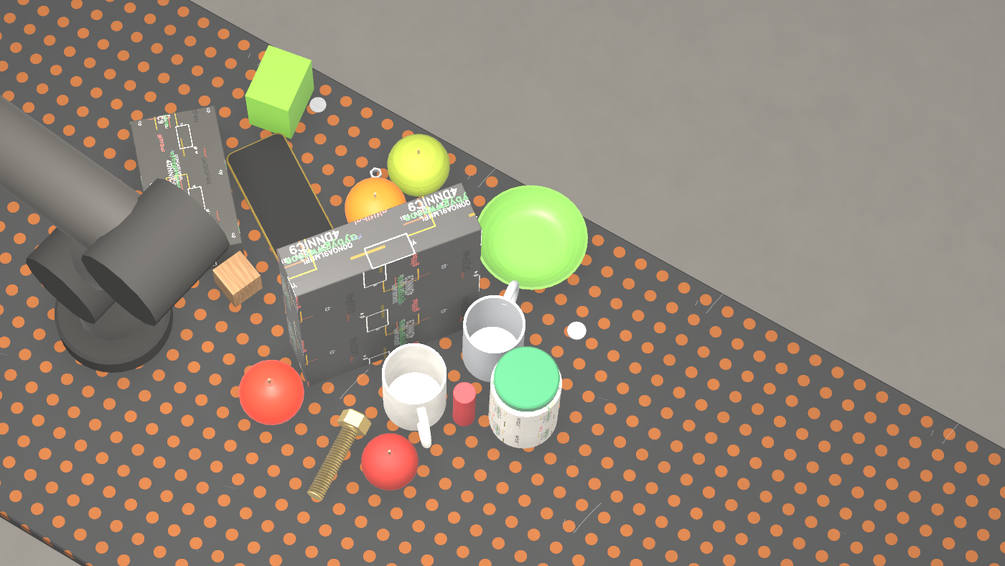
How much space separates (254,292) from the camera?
9.782 ft

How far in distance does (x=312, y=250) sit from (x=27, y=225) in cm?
47.1

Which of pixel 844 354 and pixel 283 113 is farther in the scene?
pixel 844 354

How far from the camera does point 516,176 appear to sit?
3.869 metres

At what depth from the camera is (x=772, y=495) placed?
2910 millimetres

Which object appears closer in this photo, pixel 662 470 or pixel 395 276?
pixel 395 276

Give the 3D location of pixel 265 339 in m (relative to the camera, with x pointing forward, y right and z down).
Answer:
(2.964, -0.272, 0.065)

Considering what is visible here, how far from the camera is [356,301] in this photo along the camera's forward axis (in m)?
2.761

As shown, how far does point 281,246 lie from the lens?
9.838 ft

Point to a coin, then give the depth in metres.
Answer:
[576, 330], 2.976 metres

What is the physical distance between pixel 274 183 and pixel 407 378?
288mm

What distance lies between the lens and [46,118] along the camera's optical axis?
3.060m

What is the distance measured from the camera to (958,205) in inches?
152.37

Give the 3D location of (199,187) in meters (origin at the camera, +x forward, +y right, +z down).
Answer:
(2.966, -0.349, -0.110)

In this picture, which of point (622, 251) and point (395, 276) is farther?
point (622, 251)

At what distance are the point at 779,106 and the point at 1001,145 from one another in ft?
1.113

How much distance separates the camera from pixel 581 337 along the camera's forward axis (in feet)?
9.753

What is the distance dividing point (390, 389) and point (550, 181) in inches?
38.84
